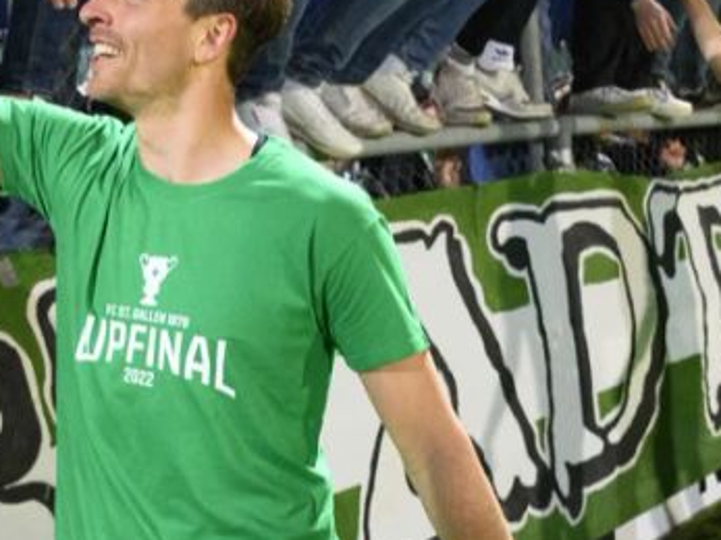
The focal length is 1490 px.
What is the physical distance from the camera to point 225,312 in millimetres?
2420

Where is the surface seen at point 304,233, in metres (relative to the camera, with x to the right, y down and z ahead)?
(-0.09, -0.06, 2.41)

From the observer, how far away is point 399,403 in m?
2.42

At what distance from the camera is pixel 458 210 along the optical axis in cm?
516

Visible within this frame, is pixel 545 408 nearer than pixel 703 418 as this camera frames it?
Yes

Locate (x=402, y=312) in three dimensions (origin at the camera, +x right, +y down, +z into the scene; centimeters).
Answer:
(7, 7, 243)

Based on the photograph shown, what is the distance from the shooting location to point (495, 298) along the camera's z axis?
533 centimetres

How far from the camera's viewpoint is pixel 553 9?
669cm

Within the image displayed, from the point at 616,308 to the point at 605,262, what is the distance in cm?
21

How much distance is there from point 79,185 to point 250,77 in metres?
1.75

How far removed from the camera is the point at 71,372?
2.64 meters

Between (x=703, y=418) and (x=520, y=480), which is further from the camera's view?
(x=703, y=418)

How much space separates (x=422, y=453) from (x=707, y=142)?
6.12 m

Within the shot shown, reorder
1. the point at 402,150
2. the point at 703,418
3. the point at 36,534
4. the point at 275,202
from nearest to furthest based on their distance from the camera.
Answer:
the point at 275,202, the point at 36,534, the point at 402,150, the point at 703,418

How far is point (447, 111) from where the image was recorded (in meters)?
5.31

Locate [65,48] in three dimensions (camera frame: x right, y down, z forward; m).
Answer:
(-0.74, -0.55, 3.76)

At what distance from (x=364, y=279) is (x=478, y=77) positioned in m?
3.13

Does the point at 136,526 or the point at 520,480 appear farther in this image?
the point at 520,480

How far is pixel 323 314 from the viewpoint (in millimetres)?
2467

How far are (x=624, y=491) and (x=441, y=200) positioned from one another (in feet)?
5.96

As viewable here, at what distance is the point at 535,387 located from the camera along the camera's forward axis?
18.3ft

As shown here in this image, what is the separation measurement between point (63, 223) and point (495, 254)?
9.50ft

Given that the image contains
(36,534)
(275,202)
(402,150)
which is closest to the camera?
(275,202)
